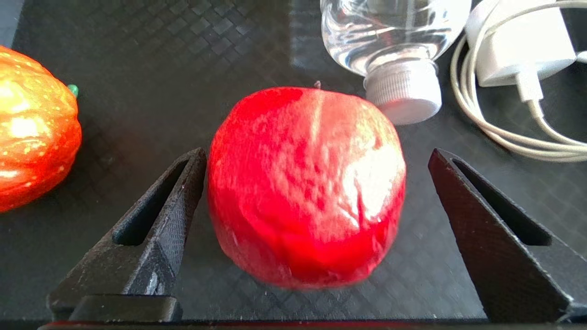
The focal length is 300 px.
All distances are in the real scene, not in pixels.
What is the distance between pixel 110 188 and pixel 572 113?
0.265 metres

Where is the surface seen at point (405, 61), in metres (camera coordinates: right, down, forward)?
(0.048, -0.044, 0.126)

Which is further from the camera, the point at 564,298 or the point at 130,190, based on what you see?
the point at 130,190

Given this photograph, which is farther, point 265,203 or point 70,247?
point 70,247

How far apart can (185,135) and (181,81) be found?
0.036 metres

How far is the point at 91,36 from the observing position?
197 millimetres

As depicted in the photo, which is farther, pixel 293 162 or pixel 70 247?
pixel 70 247

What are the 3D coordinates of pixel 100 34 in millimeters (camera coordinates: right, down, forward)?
(-130, -88, 197)

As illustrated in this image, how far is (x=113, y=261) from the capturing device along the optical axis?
0.225 ft

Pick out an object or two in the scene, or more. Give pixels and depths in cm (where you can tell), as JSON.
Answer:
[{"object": "charger cable", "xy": [504, 132]}, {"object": "black tray", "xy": [138, 55], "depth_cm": 19.1}, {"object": "water bottle", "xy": [394, 41]}]

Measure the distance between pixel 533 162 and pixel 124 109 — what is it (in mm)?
238

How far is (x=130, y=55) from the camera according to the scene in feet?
0.629

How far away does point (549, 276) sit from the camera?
0.212ft

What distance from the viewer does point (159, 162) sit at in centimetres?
17.2

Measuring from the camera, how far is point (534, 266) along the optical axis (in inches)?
2.67

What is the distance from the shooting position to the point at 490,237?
3.24 inches

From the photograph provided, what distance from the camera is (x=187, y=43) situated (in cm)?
19.1
